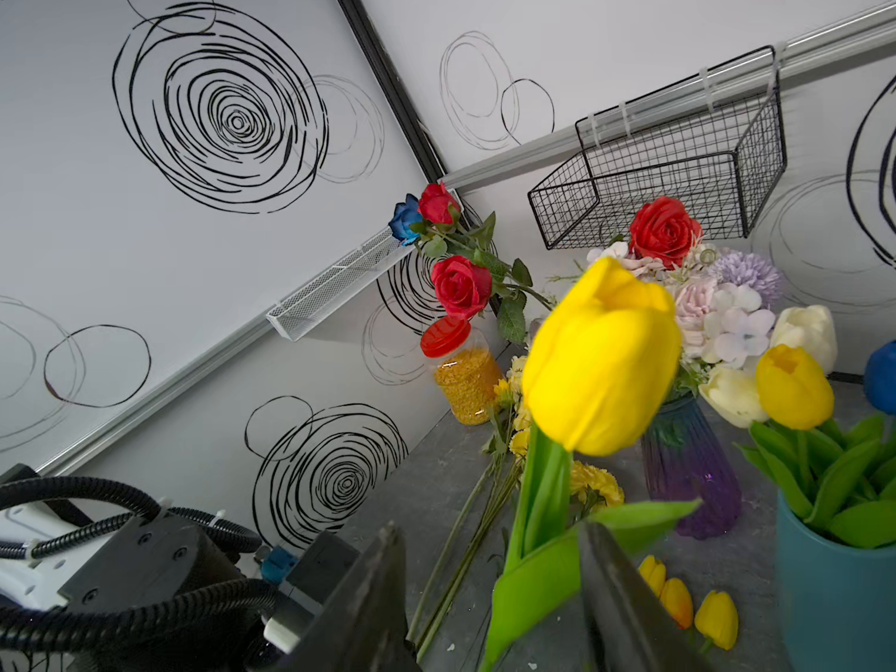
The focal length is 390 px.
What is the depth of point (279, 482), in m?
0.776
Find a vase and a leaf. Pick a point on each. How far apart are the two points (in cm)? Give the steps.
Vase: pixel (689, 470), depth ~ 43.9 cm
Leaf: pixel (873, 523), depth ~ 22.7 cm
Difference in the image plane ~ 4.8 cm
Depth difference = 43.9 - 22.7 = 21.2 cm
Straight-line distance = sqrt(difference in the image plane**2 + depth difference**2) = sqrt(4.8**2 + 21.2**2) = 21.7 cm
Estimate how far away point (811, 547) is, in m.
0.255
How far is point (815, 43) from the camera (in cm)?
39.3
